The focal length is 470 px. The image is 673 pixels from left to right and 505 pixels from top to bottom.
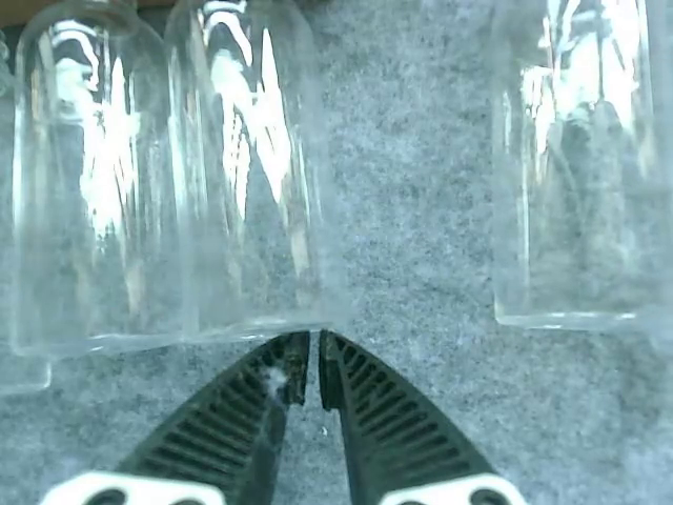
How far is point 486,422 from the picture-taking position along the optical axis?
0.429 feet

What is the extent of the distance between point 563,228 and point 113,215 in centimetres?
13.6

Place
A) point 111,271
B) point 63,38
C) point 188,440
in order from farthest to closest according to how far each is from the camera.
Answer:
point 111,271 → point 63,38 → point 188,440

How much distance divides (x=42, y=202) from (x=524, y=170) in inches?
5.79

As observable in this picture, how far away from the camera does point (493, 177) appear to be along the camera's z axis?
0.142 m

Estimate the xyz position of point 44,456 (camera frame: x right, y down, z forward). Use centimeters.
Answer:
(-8.9, 5.9, 13.8)

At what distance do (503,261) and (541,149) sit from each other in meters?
0.036

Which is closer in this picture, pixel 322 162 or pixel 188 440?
pixel 188 440

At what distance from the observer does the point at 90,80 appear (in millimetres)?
128

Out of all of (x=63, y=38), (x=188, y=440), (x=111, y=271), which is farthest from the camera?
(x=111, y=271)

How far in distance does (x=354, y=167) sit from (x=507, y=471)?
0.315 ft

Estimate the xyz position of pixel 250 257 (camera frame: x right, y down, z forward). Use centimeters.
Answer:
(-3.0, 0.1, 14.4)

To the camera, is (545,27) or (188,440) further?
(545,27)

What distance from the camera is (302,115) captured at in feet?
0.492

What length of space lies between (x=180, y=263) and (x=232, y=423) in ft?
0.220

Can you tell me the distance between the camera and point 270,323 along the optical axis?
0.140m

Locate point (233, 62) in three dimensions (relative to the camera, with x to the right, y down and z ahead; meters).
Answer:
(-0.031, -0.052, 0.129)

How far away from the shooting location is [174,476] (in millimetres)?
80

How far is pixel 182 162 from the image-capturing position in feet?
0.479

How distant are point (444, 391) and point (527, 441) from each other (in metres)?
0.025

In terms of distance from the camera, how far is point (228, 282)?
14.3 cm

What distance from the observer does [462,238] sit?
0.140 m

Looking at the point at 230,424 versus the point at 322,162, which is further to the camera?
the point at 322,162
